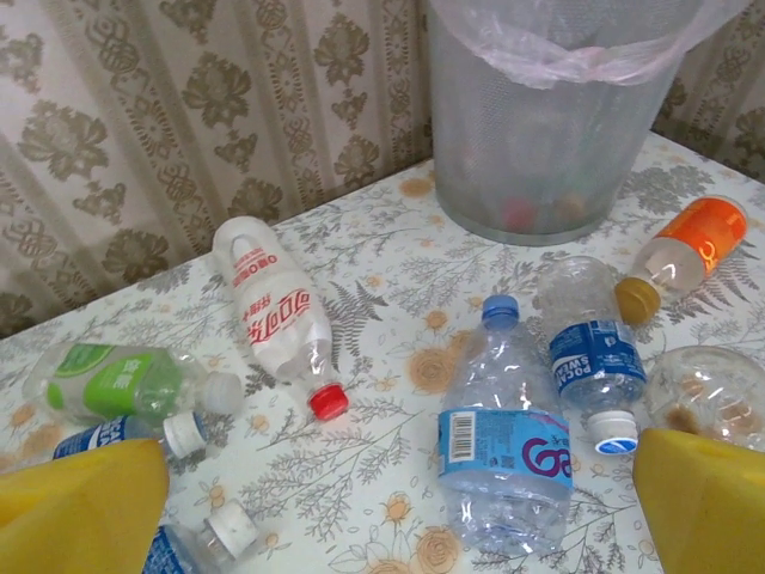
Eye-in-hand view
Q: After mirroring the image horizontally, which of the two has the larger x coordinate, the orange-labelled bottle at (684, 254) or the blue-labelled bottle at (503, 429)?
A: The blue-labelled bottle.
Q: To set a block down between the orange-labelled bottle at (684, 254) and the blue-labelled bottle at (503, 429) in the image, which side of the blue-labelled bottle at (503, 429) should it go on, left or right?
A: Right.
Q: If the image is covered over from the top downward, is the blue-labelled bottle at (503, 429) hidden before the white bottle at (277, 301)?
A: No.
